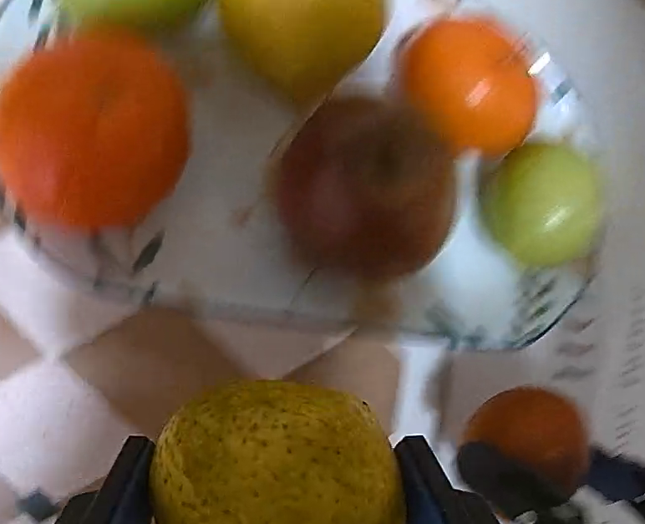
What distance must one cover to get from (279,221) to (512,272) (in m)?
0.114

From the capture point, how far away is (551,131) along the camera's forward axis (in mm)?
238

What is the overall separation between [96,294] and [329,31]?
12.8 cm

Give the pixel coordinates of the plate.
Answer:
(535, 328)

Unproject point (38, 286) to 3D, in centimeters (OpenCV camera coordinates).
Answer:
(-10.7, 0.7, 17.2)

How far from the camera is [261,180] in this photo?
20.0 centimetres

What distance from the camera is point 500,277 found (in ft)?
0.756

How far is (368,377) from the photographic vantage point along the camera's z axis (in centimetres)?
21.9

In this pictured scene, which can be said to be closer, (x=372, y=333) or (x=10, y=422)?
(x=10, y=422)

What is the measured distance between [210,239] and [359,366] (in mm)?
84

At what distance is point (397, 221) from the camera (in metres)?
0.162

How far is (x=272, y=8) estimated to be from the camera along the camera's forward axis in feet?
0.496

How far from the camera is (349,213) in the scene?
15.6 centimetres

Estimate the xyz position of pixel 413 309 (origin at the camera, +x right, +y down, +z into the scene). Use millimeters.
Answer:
(39, 20, 216)

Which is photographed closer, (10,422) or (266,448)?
(266,448)

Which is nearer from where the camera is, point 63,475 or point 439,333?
point 63,475

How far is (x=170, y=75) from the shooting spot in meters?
0.153
